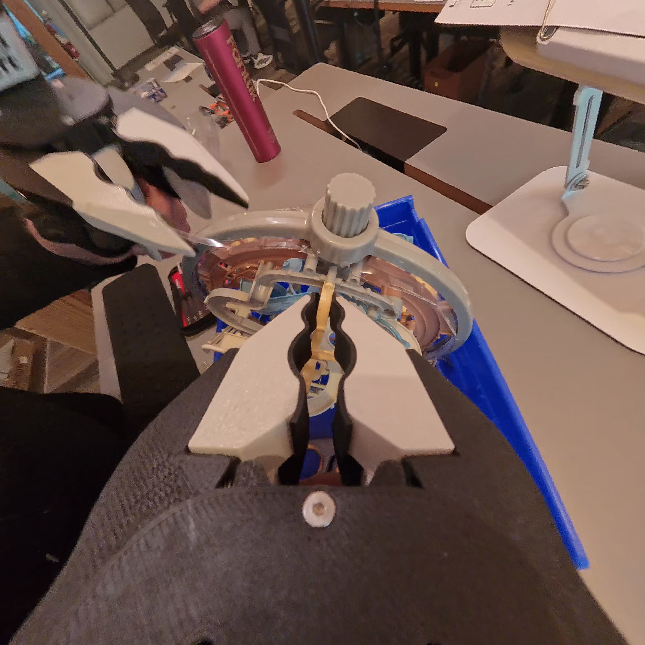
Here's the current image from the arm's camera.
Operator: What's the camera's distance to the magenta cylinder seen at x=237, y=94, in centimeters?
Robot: 47.5
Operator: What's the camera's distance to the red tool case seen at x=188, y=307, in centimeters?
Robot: 43.0
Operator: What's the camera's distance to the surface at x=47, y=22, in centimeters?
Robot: 322.9
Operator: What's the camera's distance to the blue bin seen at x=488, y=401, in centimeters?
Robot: 18.7
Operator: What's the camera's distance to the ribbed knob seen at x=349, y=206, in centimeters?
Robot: 10.4
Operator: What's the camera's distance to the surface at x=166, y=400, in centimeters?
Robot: 34.1
